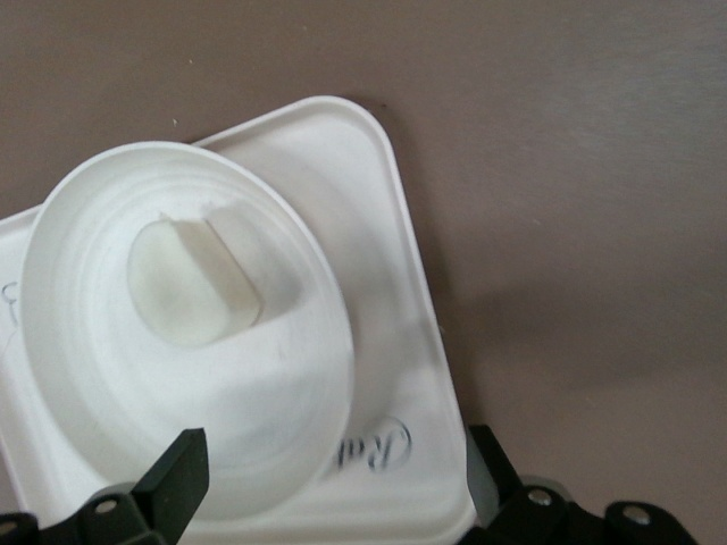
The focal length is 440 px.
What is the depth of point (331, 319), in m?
0.223
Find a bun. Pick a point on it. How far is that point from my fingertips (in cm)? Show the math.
Where the fingertips would meet: at (337, 434), depth ≈ 16.4 cm
Bun: at (187, 285), depth ≈ 22.3 cm
Forward = object depth − fingertip depth = 22.3 − 16.4 = 5.9 cm
Right of the fingertips ≈ -8.0 cm
Down from the fingertips ≈ -5.4 cm
Straight-line distance = √(forward² + right² + down²) = √(5.9² + (-8.0)² + (-5.4)²) = 11.3 cm
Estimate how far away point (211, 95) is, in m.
0.226
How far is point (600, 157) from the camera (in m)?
0.181
